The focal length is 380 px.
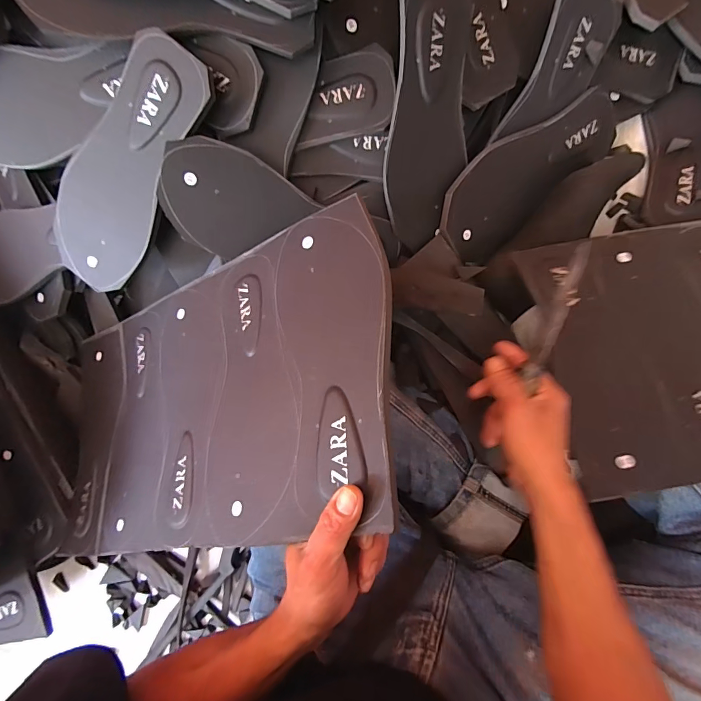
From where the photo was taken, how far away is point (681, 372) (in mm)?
375

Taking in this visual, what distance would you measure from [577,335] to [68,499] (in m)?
0.608

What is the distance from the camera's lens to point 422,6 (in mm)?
354

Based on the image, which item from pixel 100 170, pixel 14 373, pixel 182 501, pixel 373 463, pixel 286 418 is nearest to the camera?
pixel 373 463

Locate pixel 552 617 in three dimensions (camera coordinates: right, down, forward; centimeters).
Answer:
(16.3, 21.5, 31.0)

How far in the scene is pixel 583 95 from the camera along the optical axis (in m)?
0.428

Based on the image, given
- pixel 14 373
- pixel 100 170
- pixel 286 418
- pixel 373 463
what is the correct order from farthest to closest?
pixel 14 373 > pixel 100 170 > pixel 286 418 > pixel 373 463

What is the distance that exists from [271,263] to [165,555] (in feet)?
1.475

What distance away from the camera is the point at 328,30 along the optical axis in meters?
0.383

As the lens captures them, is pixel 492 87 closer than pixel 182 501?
No

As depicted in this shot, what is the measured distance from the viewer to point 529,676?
0.353m

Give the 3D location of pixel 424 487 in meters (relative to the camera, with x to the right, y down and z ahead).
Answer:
(0.084, 0.156, 0.439)

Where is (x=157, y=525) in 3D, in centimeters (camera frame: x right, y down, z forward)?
(-17.9, 16.3, 35.6)

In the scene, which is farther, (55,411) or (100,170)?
(55,411)

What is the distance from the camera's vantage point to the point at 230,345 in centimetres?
36.1

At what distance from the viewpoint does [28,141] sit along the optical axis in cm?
39.5

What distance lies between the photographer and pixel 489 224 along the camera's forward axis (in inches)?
17.61

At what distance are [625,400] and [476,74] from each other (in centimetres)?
36.1

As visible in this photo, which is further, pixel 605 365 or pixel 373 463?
pixel 605 365

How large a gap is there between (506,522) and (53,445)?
1.803 feet

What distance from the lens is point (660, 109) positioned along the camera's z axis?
0.470 meters

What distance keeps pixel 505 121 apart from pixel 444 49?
110 millimetres

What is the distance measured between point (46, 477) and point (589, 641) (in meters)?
0.583
